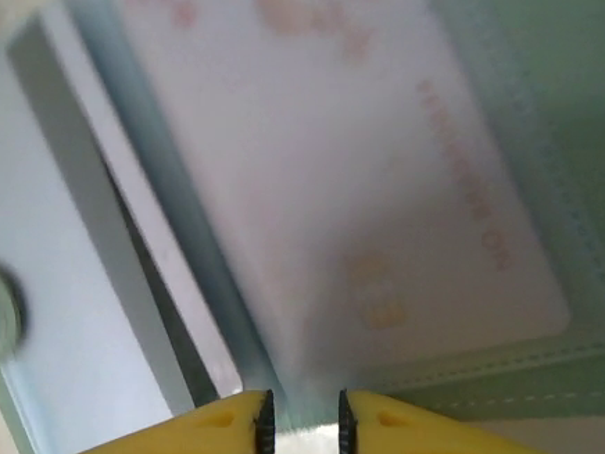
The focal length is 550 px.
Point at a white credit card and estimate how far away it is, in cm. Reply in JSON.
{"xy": [346, 163], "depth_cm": 9.2}
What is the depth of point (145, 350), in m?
0.111
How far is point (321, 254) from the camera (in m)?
0.096
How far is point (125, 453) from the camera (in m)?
0.070
